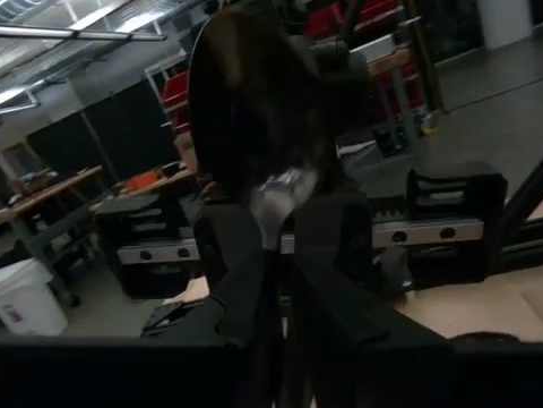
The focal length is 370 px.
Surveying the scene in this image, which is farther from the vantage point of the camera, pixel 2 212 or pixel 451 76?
pixel 451 76

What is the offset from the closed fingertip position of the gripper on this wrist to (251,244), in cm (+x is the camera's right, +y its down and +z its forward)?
(-1.2, -0.4, 4.0)

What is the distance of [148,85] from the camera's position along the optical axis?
4658 mm

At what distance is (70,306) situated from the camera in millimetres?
3387

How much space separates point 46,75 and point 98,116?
101.0cm

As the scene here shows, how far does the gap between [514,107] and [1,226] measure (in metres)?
5.088

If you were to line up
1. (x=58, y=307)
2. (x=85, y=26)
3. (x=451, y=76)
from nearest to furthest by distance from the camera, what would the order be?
(x=58, y=307)
(x=85, y=26)
(x=451, y=76)

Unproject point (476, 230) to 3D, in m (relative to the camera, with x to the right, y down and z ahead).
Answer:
(0.087, 0.011, 0.159)

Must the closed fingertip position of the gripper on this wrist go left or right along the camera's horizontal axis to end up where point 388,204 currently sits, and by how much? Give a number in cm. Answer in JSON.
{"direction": "right", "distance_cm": 5.2}

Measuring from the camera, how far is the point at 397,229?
16.5 cm

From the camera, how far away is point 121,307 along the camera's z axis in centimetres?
297.3

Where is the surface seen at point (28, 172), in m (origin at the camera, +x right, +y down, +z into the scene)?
(-3.125, -0.401, 4.518)

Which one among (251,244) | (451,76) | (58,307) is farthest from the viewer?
(451,76)

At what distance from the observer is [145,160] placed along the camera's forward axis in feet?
15.568

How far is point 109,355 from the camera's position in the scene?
34 mm

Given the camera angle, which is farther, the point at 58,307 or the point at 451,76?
the point at 451,76

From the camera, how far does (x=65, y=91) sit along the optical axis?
4812mm

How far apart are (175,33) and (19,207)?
3.102m

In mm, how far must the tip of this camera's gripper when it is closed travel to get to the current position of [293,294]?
9

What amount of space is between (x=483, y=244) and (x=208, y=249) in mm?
118

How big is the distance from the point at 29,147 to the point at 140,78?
170.9 cm

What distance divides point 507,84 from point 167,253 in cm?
470.7

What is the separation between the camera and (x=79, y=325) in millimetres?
2976

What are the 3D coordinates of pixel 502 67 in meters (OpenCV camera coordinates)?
(2.759, -1.629, 4.515)

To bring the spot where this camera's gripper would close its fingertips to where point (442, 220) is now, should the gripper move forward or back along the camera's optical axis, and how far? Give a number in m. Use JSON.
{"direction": "forward", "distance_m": 0.053}

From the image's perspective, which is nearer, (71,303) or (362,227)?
(362,227)

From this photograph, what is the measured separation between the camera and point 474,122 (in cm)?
352.6
